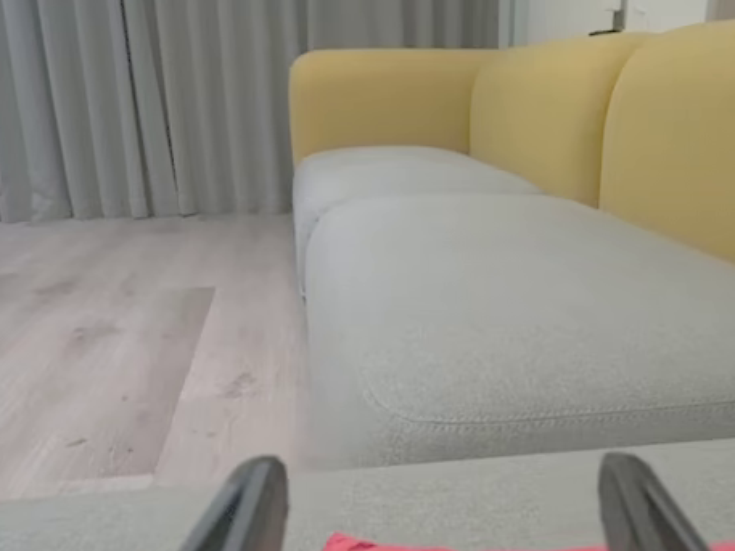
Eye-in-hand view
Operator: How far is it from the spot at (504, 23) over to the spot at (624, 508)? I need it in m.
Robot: 3.67
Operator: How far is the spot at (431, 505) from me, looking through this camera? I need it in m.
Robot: 0.38
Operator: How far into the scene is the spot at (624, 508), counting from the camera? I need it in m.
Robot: 0.09
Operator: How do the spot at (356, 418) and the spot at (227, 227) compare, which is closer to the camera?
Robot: spot at (356, 418)
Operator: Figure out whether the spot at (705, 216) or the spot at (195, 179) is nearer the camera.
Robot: spot at (705, 216)
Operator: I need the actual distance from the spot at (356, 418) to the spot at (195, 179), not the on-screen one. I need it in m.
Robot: 3.15
